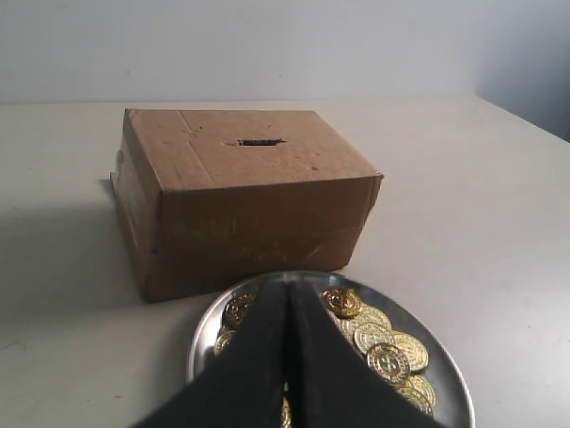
Check whether point (372, 73) lies at a greater depth than point (478, 291). Write 1 for yes and 0 for no.
Answer: 1
Estimate the camera's range to point (514, 102).
Answer: 107.8 centimeters
What's the camera depth reading for point (190, 390)?
Answer: 7.1 centimeters
Give me the range from the camera to point (346, 71).
Answer: 80.2 centimeters
If I'm looking through this camera, how far away is point (206, 140)?
Answer: 37.9 centimeters
How far apart, point to point, are point (372, 73) and point (206, 140)?
Answer: 54.0 centimeters
